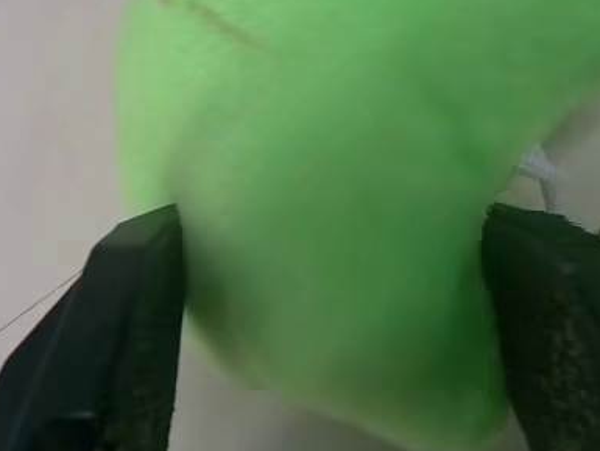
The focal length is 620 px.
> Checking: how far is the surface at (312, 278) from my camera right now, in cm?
8.3 centimetres.
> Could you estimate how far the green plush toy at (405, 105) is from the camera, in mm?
Somewhere near 81 millimetres.
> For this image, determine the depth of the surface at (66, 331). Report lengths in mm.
I'd estimate 67 millimetres.
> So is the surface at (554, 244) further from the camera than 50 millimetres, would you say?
yep
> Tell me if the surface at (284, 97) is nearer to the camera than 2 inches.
nope
